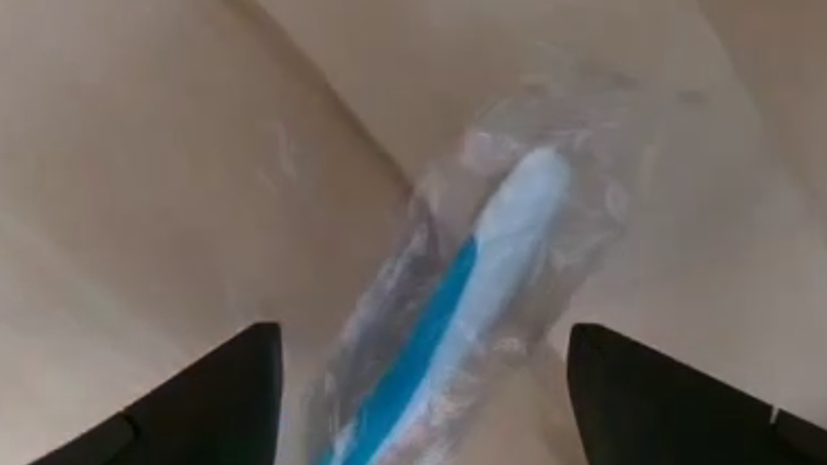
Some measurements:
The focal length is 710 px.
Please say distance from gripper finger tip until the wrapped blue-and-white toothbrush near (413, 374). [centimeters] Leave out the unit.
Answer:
0.3
